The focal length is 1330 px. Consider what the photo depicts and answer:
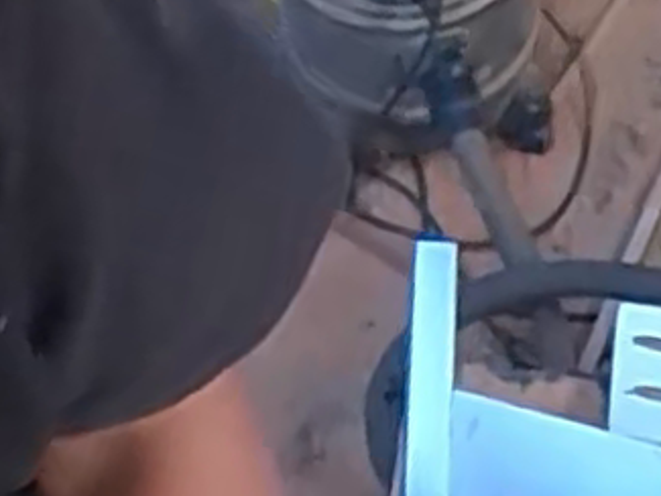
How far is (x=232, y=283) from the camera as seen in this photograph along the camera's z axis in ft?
1.309

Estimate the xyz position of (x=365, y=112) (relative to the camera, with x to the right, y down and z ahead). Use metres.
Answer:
(0.043, -0.168, 1.642)

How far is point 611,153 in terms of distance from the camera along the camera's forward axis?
5.751 feet

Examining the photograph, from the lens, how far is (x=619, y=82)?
178.4cm

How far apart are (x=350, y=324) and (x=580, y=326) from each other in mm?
283

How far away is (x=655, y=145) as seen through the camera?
1746mm

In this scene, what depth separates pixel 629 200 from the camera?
1.731m

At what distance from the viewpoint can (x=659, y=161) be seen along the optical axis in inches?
68.92

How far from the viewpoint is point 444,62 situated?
57.04 inches

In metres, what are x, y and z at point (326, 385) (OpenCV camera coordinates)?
(-0.003, 0.157, 1.567)

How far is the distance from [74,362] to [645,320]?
69.0cm

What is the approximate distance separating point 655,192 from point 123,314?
1.443 metres

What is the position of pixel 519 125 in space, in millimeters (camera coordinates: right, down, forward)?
(249, -161, 1730)

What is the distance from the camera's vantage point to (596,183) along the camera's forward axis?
1736 millimetres

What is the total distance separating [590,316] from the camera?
1612mm
